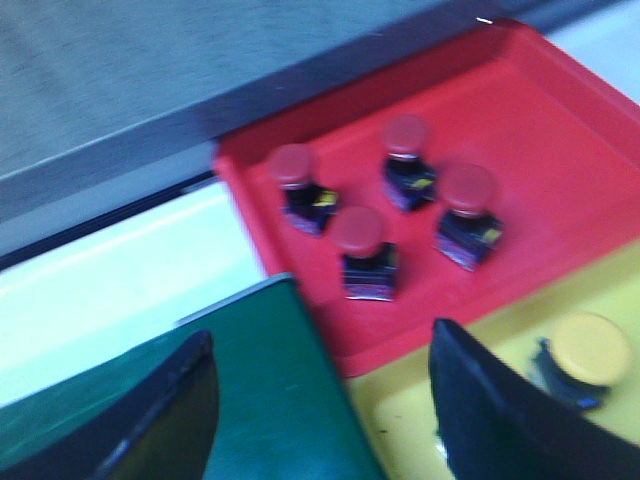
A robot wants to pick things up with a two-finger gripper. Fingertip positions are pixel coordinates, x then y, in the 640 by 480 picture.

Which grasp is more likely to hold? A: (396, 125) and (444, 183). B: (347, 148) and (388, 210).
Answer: A

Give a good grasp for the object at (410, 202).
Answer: [[369, 163], [445, 158]]

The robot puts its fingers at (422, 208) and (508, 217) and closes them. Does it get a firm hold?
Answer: Yes

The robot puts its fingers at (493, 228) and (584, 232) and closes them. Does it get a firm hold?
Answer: No

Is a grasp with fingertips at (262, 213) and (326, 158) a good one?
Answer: Yes

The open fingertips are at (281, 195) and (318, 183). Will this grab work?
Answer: No

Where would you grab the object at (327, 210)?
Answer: [[264, 200], [335, 178]]

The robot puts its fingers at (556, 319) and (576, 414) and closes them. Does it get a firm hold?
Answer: Yes

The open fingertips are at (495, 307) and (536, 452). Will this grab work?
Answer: No

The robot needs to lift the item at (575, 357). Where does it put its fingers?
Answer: [[527, 331], [629, 402]]

